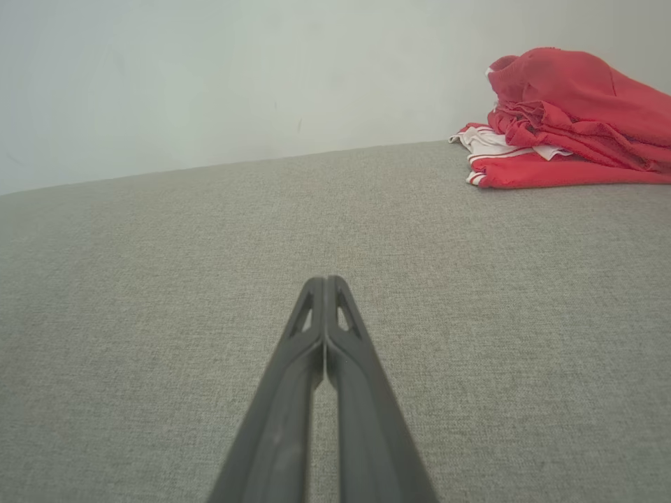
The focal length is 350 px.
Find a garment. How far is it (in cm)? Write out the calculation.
Location: (595, 126)
Endpoints: (599, 58), (601, 184)
Size in the image = sqrt((601 - 599)^2 + (184 - 58)^2) = 126 px
Real size: about 10.8 cm
Distance = focal length * real size / size in the image = 350 * 10.8 / 126 = 30.0 cm
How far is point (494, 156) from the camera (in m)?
0.322
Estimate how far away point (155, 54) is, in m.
0.539
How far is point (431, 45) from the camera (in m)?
0.514
